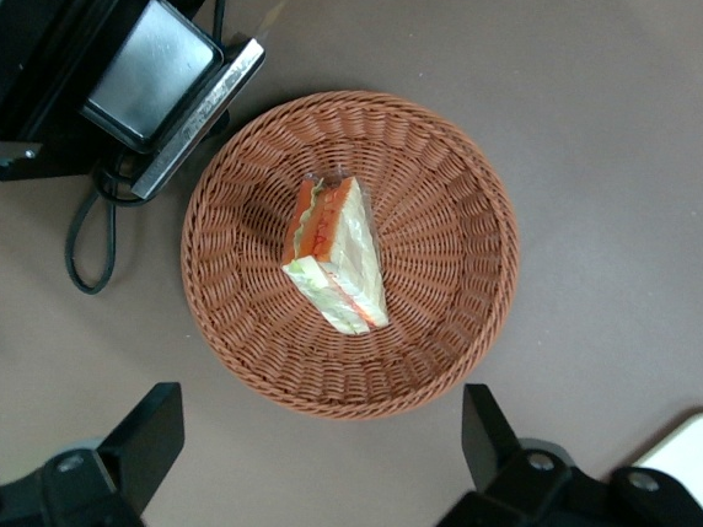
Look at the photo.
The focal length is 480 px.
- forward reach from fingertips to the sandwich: 173 mm
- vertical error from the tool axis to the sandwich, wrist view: up: 11 mm
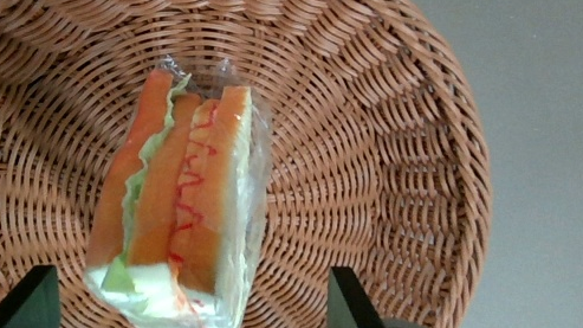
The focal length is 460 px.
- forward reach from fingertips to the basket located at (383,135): 100 mm
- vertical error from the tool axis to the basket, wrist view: up: 32 mm
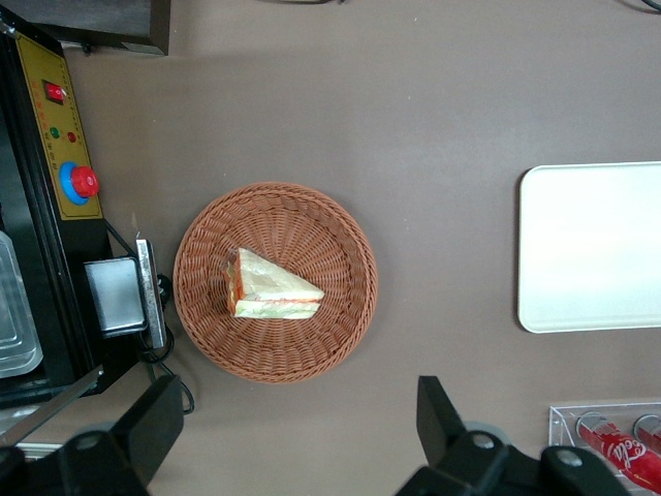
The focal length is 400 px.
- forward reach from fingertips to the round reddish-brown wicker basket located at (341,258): 447 mm
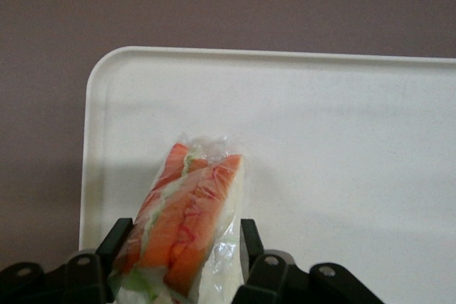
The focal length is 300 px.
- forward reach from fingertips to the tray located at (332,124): 67 mm
